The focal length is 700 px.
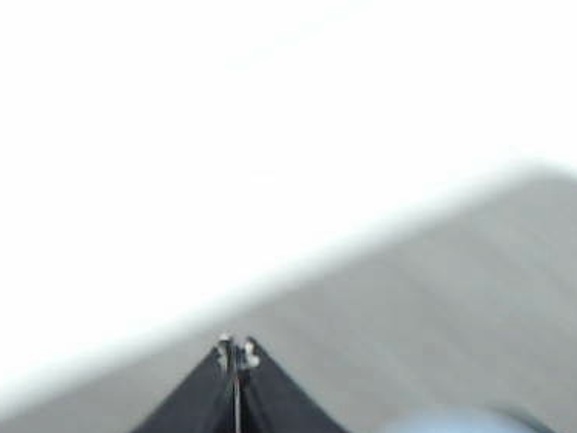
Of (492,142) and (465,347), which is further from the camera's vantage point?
(492,142)

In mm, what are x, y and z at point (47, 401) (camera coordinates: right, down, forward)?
(-270, 208, 768)

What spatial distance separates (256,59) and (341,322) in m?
0.336

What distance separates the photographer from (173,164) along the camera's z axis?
824 mm

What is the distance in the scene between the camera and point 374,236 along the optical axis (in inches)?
40.29

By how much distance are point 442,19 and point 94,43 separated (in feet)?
1.636

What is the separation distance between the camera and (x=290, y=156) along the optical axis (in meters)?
0.932

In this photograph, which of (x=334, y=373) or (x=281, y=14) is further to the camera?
(x=281, y=14)

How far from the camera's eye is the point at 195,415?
0.098m

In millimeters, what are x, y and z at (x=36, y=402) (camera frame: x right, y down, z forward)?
(-283, 210, 769)

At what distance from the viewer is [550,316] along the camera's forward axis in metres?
0.845

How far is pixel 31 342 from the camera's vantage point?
2.580 ft

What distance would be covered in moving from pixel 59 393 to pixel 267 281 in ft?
1.009

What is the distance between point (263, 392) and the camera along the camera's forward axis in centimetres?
10.6

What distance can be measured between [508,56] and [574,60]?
0.459 feet

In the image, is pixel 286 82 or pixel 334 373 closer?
pixel 334 373

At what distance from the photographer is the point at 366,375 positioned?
777mm

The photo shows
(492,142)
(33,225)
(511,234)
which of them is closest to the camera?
(33,225)

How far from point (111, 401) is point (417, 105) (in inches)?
23.41

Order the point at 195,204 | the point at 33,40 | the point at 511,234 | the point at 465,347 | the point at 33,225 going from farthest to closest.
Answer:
the point at 511,234
the point at 195,204
the point at 465,347
the point at 33,225
the point at 33,40

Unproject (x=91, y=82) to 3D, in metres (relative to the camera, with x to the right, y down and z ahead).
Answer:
(-0.210, -0.144, 0.738)

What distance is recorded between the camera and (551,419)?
2.318ft

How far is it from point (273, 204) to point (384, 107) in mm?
214
